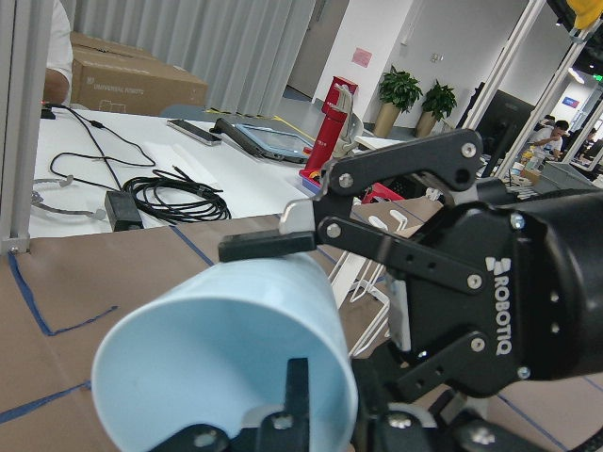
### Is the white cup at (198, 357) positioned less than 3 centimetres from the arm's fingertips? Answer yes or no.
no

